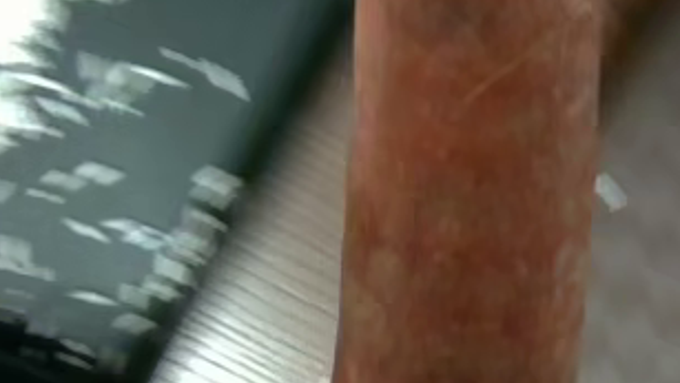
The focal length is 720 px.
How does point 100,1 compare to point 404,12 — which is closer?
point 404,12

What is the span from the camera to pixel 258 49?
17.5 cm

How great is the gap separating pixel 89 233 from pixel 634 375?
0.153 meters

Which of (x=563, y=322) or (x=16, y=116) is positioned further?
(x=16, y=116)

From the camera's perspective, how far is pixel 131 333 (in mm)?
189

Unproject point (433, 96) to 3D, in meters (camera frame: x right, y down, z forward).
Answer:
(0.009, -0.009, 0.069)

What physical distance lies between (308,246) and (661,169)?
0.096 meters

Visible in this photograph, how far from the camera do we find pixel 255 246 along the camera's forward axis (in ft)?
0.614

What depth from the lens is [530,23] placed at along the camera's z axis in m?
0.067

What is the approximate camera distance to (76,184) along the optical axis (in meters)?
0.180

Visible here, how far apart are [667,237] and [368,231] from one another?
0.483 feet

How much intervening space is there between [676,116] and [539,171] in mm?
134

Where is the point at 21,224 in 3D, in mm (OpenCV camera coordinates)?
(-76, 8, 181)

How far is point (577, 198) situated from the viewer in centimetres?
7.2

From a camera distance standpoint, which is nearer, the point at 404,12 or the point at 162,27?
the point at 404,12

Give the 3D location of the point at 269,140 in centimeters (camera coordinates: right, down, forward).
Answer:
(-1.7, -1.2, 18.0)

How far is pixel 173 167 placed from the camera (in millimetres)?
180

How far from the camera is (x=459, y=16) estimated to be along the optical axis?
67 mm

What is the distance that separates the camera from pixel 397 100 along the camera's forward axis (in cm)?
7.0

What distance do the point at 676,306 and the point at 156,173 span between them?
145mm

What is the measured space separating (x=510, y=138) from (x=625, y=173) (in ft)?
0.430
